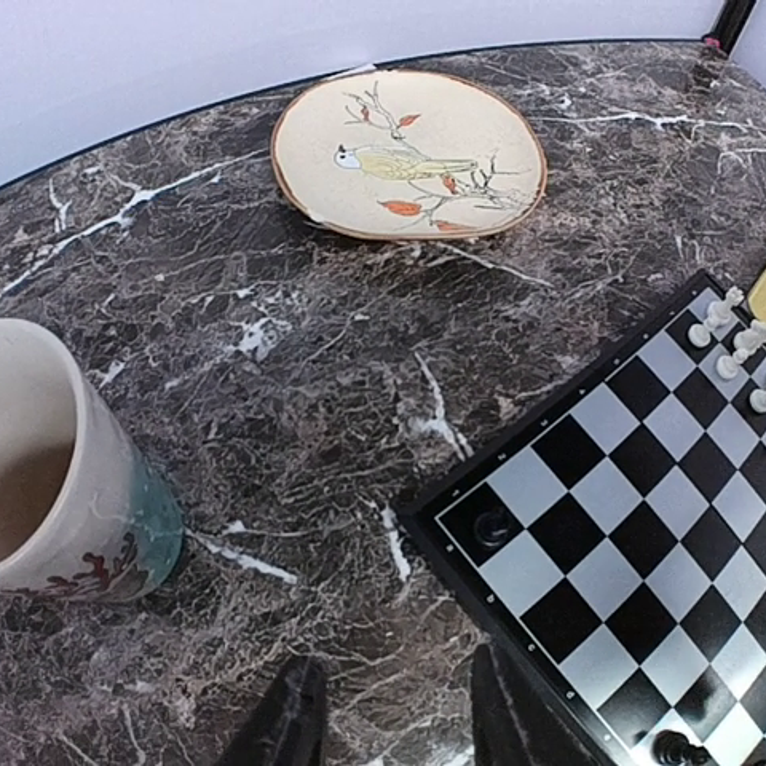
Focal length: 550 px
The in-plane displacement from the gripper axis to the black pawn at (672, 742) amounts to 141 mm right and 162 mm down.
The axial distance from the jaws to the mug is 111 mm.
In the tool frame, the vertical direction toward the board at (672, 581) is down.
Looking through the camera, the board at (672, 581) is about 248 mm away.
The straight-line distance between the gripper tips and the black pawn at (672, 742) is 221 mm.
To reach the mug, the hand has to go left.
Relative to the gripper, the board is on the right.
